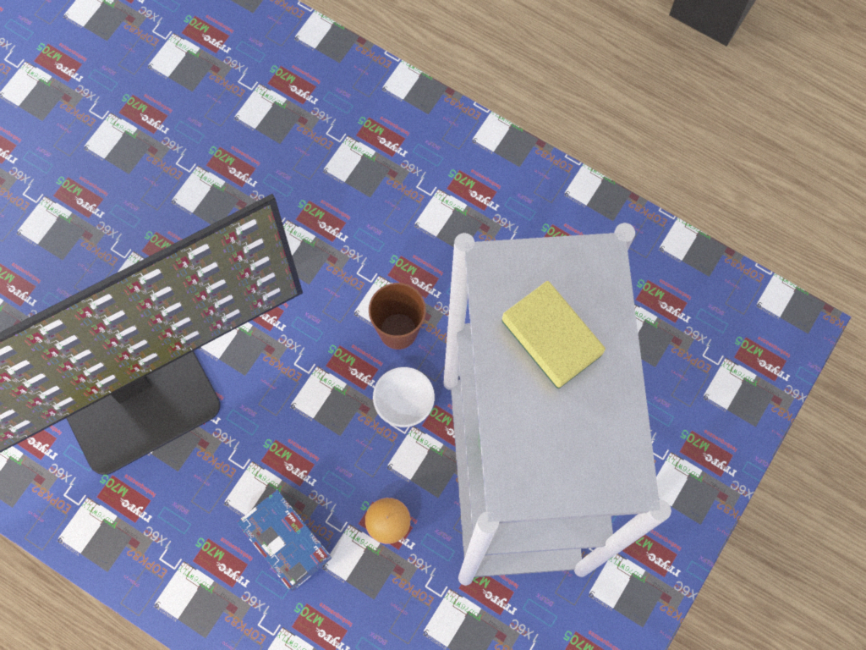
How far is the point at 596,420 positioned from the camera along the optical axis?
1243 millimetres

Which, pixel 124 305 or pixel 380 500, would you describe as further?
pixel 380 500

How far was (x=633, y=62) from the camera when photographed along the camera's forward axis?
304.2 cm

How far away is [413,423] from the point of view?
1.843 meters

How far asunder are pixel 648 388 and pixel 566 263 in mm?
653

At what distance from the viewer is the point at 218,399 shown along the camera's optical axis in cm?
187.2

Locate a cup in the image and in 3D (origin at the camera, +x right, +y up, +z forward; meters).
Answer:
(397, 314), at (-0.058, 0.017, 1.920)

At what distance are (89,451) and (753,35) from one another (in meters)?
2.047

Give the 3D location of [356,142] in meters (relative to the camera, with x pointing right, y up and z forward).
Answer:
(-0.128, 0.306, 2.011)

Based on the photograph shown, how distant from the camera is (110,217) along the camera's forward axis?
1.967 m

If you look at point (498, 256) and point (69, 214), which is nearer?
point (498, 256)

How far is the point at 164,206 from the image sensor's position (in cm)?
197.4

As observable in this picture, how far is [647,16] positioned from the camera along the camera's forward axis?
3081mm

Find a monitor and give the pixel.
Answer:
(143, 339)

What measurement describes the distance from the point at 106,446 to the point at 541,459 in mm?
871

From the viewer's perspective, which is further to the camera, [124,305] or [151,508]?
[151,508]

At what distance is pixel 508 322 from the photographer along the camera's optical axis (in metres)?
1.249

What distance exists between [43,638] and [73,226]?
3.606 ft

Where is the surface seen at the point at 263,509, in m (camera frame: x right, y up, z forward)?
(-0.250, -0.272, 1.768)
